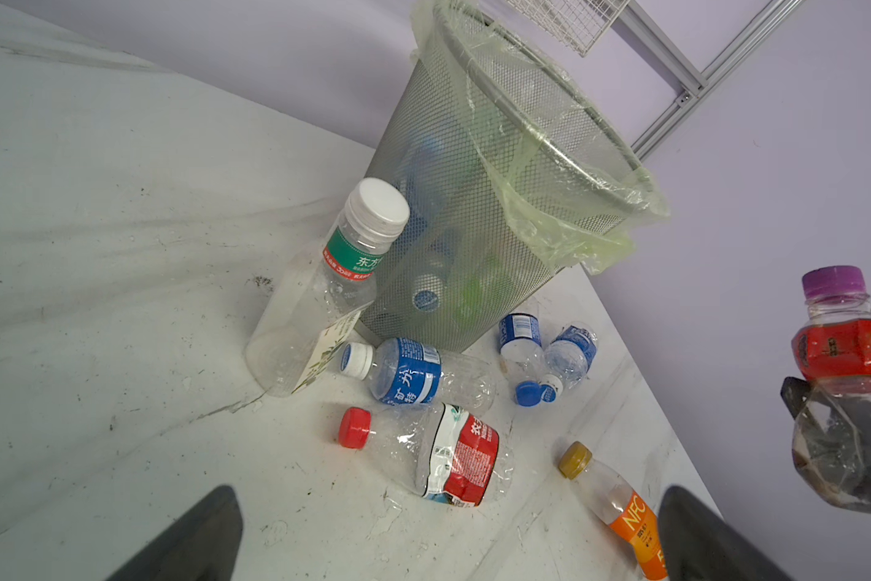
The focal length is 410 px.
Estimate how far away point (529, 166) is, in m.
0.294
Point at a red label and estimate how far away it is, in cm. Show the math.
Position in the image: (859, 346)
Edge pixels: (852, 321), (853, 375)
Span in the image = sqrt((853 - 852)^2 + (375 - 321)^2) = 54 px
True span ≈ 3.2 cm
Distance = focal length * true span / span in the image = 410 * 3.2 / 54 = 24.3 cm
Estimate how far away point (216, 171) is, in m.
0.479
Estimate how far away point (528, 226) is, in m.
0.315
